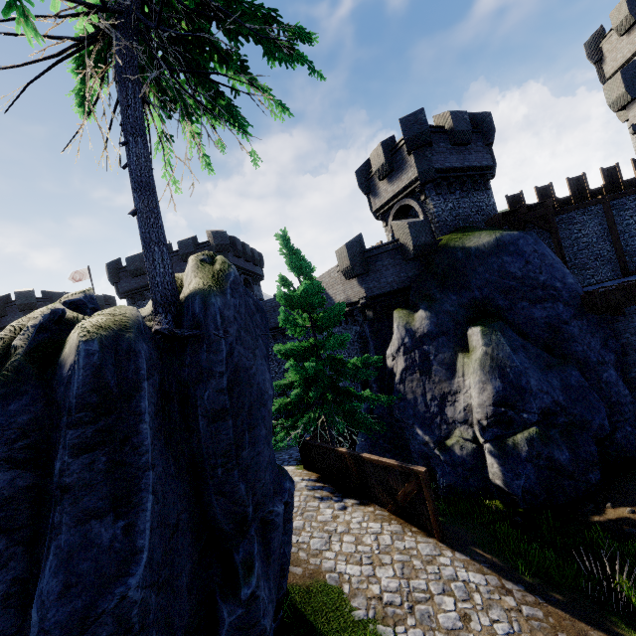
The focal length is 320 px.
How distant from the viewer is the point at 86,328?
248cm

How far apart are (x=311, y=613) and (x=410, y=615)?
208cm

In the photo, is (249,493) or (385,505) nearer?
(249,493)

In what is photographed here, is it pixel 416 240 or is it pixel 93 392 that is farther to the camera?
pixel 416 240

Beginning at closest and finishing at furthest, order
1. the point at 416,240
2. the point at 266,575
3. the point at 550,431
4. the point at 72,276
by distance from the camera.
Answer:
1. the point at 266,575
2. the point at 550,431
3. the point at 416,240
4. the point at 72,276

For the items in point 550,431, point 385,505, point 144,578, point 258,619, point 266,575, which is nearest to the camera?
point 144,578

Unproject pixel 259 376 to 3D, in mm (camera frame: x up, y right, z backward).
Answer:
(-645, -645, -3527)

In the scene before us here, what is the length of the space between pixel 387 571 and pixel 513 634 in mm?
2582

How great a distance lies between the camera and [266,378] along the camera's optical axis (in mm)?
3738

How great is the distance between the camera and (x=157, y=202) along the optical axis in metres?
3.82

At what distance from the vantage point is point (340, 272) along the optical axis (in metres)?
19.8

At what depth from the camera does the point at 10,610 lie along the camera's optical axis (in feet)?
6.73

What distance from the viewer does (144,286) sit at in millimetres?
28312

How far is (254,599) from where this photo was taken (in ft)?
9.48

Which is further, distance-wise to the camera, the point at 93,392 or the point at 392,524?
the point at 392,524

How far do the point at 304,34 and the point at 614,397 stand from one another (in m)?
15.5

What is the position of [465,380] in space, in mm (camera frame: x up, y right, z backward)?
(-2541, 6036, -13008)

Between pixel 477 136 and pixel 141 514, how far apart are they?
23.5 metres

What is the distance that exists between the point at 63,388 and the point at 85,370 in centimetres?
28

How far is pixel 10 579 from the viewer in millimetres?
2098

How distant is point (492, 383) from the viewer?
12.1m

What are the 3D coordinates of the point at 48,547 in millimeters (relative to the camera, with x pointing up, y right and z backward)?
(-1412, -1664, -1961)

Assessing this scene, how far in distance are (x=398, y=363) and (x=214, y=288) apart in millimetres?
13000
